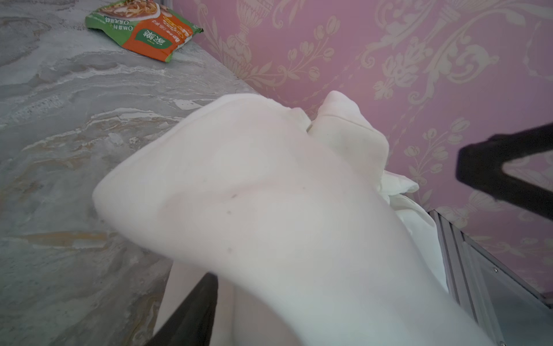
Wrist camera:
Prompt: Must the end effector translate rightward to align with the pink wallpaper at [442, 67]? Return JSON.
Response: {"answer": true}

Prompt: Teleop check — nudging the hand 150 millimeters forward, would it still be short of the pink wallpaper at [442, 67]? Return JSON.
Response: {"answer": true}

